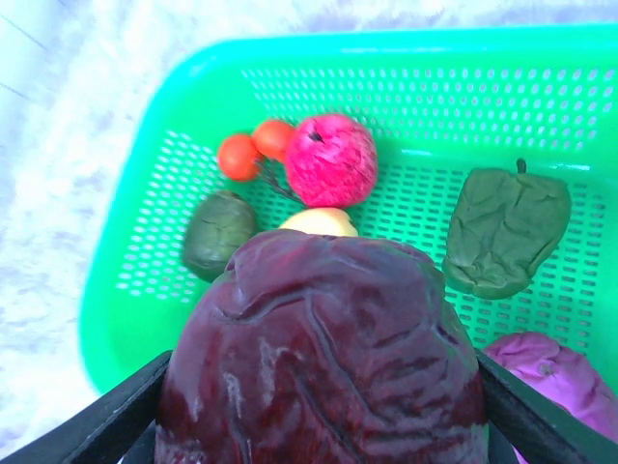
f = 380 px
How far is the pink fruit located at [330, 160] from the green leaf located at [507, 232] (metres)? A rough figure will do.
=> Looks like 0.12 metres.
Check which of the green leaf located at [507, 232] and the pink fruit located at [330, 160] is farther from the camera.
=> The pink fruit is more distant.
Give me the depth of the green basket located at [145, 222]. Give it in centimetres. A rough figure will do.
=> The green basket located at [145, 222] sits about 29 centimetres away.
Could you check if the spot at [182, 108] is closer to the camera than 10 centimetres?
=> No
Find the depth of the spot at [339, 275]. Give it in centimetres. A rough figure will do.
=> Estimated at 7 centimetres.
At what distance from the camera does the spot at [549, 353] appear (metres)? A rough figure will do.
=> The spot at [549, 353] sits about 0.20 metres away.
